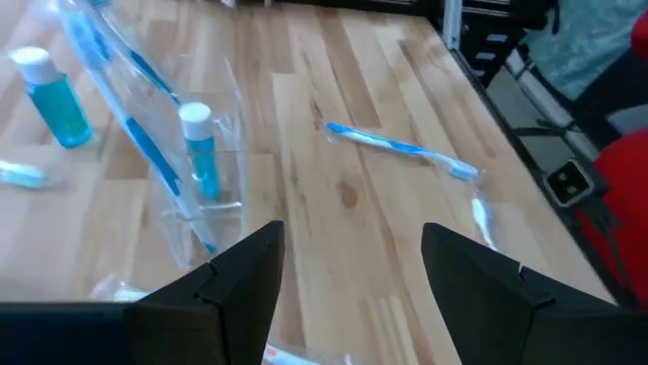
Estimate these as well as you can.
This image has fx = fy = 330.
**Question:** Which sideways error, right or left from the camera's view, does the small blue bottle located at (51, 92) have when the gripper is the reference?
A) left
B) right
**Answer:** A

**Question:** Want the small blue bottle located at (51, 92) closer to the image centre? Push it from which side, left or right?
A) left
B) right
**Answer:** A

